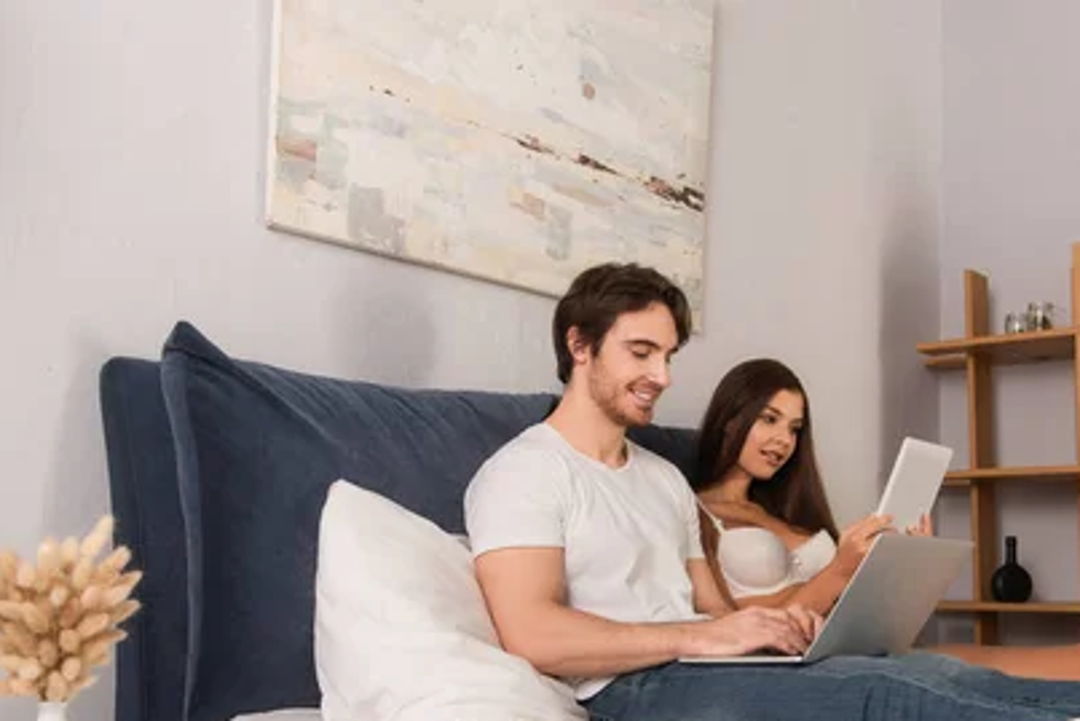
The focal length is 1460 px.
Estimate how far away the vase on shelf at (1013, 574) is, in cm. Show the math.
Endpoints: (1011, 535), (1010, 603)
Actual size: about 18.2 cm
Apparent size = sqrt((1011 - 1010)^2 + (603 - 535)^2) = 68 px
Distance = focal length * actual size / apparent size = 1460 * 18.2 / 68 = 390.8 cm
